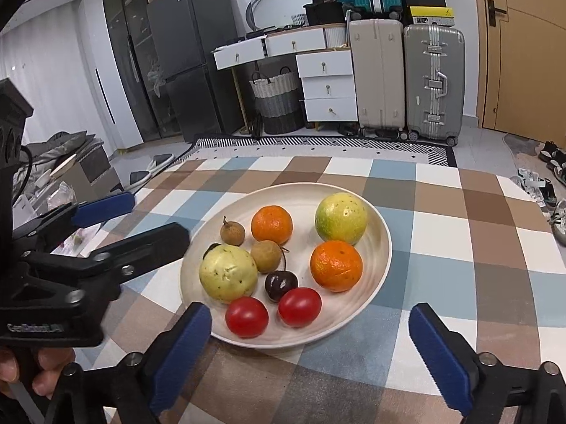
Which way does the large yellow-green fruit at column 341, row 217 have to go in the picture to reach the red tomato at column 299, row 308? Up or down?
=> Down
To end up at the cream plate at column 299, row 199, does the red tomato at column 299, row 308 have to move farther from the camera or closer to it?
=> Farther
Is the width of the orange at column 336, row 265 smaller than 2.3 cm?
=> No
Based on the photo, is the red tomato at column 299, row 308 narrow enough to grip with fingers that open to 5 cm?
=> Yes
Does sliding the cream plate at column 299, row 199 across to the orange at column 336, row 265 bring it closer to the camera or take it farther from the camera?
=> Closer
